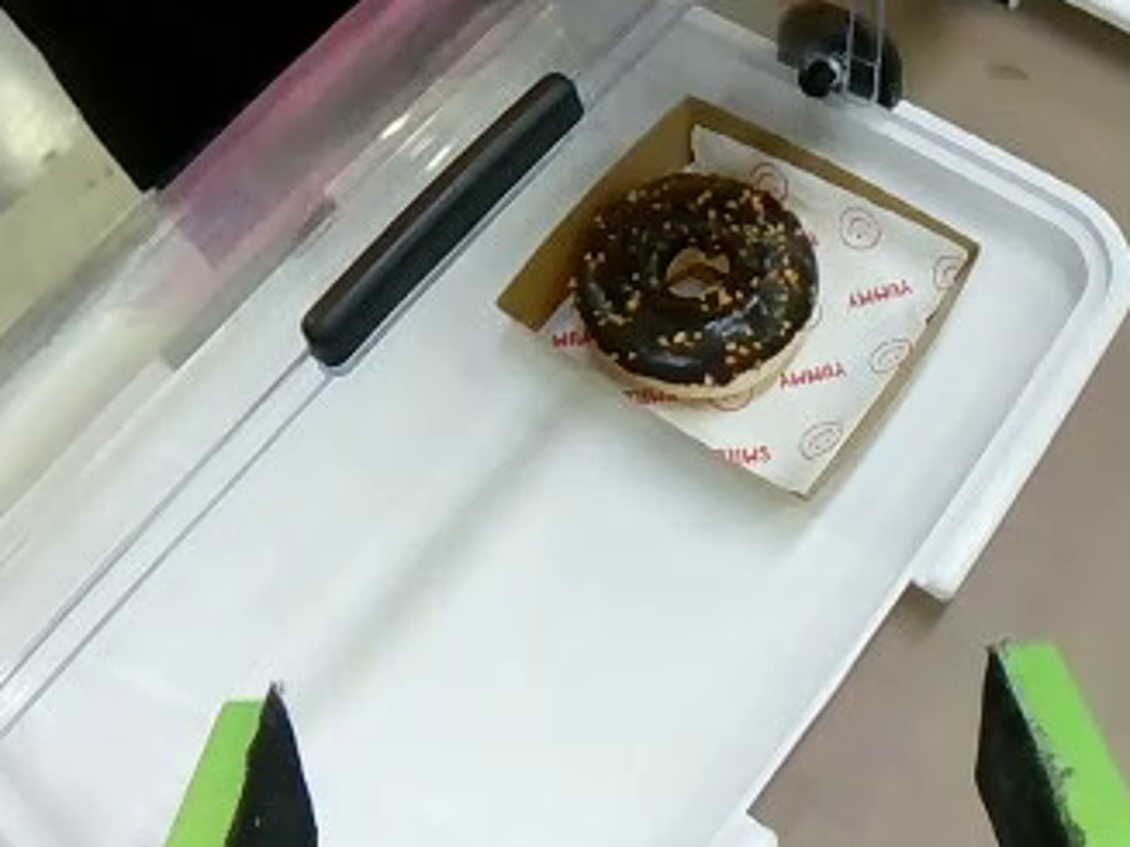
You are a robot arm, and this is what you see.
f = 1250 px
**Depth to the brown paper box located at <533, 292>, please.**
48.2 cm

**How broad is the chocolate donut located at <696, 267>?**
9.3 cm

**How far into the scene is the chocolate donut located at <696, 267>, counting from the camera?**
48.2 cm

